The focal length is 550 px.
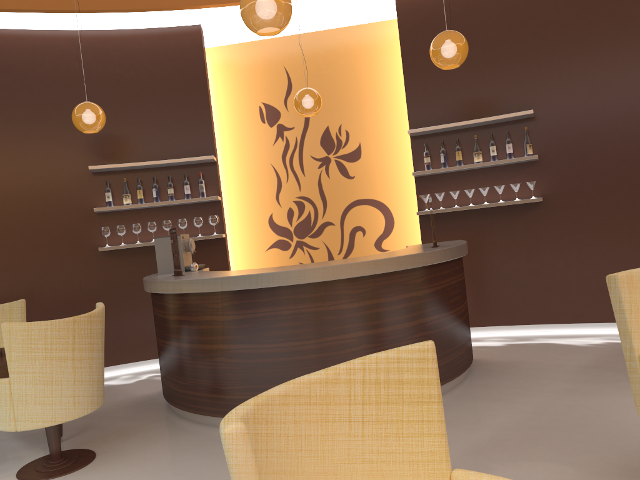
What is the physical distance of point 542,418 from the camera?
11.5 feet

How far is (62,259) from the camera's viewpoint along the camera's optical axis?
5.96 meters

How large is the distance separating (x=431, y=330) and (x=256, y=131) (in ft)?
12.9

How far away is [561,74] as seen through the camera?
18.2ft

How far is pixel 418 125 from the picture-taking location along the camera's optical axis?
6.06m

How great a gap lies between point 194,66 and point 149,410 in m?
3.76

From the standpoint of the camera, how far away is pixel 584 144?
5485 mm

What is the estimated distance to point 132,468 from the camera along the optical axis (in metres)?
3.46

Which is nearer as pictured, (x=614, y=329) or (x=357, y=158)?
(x=614, y=329)

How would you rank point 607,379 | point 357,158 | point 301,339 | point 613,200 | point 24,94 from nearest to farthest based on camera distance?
point 301,339, point 607,379, point 613,200, point 24,94, point 357,158

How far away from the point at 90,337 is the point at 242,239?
366cm

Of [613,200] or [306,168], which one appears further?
[306,168]

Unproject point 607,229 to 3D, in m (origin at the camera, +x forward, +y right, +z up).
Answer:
(5.44, 2.82, 0.10)

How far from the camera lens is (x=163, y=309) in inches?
171

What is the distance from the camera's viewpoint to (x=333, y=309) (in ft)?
12.4

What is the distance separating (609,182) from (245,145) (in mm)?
4167

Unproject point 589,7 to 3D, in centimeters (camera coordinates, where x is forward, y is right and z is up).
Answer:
(538, 261, 226)

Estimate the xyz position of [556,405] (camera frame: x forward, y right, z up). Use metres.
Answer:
(3.70, 1.58, -1.11)

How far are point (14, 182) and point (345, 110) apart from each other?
3824 mm

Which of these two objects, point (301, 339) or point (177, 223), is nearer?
point (301, 339)

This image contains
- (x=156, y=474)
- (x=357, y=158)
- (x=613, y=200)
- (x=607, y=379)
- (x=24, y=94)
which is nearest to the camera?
(x=156, y=474)

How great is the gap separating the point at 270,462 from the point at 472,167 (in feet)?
16.1

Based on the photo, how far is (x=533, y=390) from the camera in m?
4.06
